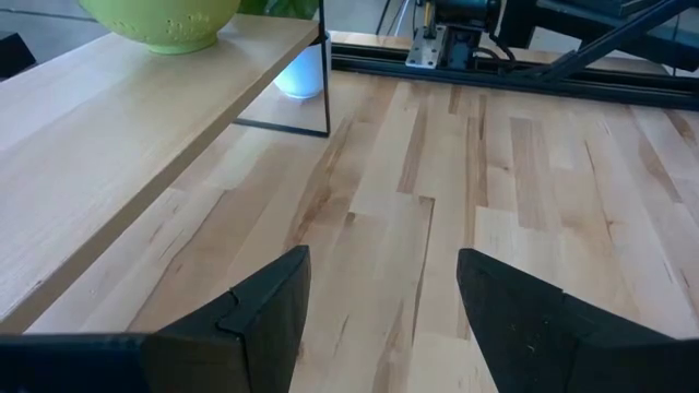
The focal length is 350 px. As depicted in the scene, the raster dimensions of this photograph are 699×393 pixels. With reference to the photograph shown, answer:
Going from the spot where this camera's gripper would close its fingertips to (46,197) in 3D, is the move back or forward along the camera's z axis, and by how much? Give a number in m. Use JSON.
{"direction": "forward", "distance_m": 0.076}

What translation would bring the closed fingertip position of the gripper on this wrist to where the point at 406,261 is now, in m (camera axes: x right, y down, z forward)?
(0.041, 0.039, 0.222)

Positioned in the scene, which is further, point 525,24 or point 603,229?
point 525,24

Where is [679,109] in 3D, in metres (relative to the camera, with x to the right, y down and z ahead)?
(0.485, -0.134, 0.519)

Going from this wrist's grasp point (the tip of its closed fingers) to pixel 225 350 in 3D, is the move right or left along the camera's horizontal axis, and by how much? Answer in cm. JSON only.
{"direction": "left", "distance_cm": 2.9}

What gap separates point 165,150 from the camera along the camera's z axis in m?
0.215

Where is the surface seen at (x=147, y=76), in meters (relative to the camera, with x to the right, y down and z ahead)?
(-0.166, -0.099, 0.284)

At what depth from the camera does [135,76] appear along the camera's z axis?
0.284 m

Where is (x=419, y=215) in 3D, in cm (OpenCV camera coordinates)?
(7.1, 1.7, 37.2)

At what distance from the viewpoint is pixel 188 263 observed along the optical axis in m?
0.331

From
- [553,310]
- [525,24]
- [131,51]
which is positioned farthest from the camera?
[525,24]

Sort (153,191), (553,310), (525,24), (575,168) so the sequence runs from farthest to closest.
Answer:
(525,24) > (575,168) > (153,191) > (553,310)

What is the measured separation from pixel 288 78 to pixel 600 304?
1.519 feet

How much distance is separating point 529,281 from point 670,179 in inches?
18.56

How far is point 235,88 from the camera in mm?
269

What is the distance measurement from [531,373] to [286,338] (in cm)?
5.3

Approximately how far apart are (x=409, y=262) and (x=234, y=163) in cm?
24.8

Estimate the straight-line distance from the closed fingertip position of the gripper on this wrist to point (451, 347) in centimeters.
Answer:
20.0

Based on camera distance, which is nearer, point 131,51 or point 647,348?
point 647,348

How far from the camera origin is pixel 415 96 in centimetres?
55.1

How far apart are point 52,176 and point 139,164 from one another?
4.6cm

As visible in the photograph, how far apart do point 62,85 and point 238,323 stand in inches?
12.42

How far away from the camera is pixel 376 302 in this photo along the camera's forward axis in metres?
0.301

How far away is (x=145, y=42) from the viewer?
29.5 centimetres

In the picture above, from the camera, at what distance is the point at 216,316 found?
0.064 meters

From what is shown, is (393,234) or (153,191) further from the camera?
(393,234)

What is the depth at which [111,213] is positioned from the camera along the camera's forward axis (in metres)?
0.178
